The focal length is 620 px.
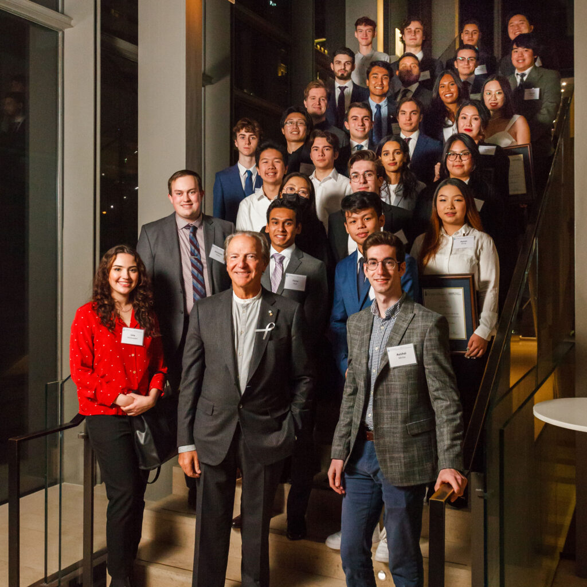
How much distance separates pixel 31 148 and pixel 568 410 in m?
3.95

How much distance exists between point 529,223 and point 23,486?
3.31 meters

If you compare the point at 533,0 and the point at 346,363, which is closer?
the point at 346,363

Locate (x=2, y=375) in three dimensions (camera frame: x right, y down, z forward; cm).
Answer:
(-203, 57, 429)

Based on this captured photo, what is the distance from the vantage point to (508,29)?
5695 mm

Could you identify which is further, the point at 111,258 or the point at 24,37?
the point at 24,37

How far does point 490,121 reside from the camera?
15.4 feet

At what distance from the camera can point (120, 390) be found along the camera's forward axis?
2.94 m

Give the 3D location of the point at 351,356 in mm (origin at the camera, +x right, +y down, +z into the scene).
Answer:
(243, 264, 2568)

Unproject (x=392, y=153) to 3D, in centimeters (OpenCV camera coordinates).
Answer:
(65, -92, 404)

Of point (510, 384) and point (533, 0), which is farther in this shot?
point (533, 0)

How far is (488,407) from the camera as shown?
7.39 feet

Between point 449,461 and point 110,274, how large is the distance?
1.78 meters

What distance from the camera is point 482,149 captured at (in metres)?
4.18

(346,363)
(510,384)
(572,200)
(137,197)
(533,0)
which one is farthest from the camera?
(533,0)

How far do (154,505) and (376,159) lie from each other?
8.05 feet

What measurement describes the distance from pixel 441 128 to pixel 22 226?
10.8 feet

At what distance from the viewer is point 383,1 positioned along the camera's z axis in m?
7.49

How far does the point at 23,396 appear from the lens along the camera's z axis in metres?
4.47

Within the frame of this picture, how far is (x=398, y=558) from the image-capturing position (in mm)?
2359

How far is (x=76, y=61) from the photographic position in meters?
4.71

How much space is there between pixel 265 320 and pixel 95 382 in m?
0.88

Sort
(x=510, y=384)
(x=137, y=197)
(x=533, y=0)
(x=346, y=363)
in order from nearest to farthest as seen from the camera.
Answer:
(x=510, y=384) < (x=346, y=363) < (x=137, y=197) < (x=533, y=0)
